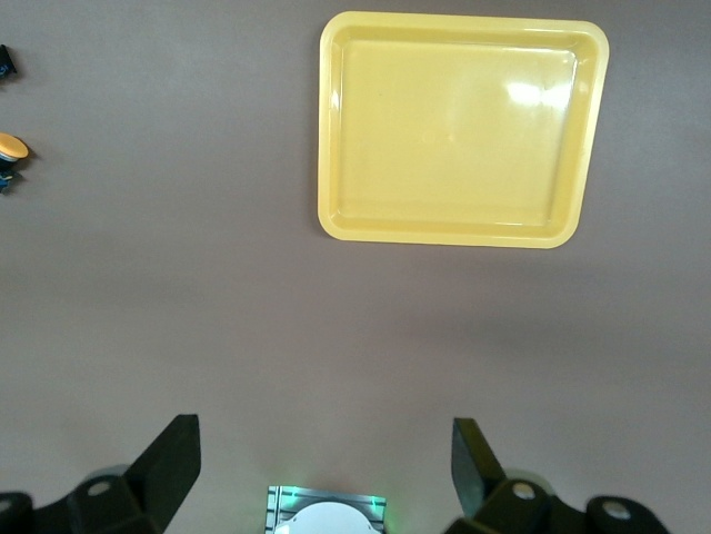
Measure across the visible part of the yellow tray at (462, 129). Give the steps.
True span ≈ 33.6 cm
Edge pixels: (319, 125), (593, 135)
Span in pixels = √((593 − 319)² + (135 − 125)²) = 274 px
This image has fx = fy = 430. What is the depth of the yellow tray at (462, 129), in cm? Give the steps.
Distance from the camera = focal length × true span ÷ span in pixels = 430 × 33.6 ÷ 274 = 52.7 cm
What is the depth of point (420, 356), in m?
0.631
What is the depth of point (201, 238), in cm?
58.7
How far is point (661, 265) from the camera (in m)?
0.588
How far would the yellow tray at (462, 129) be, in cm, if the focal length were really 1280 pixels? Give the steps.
Distance from the camera = focal length × true span ÷ span in pixels = 1280 × 33.6 ÷ 274 = 157.0 cm
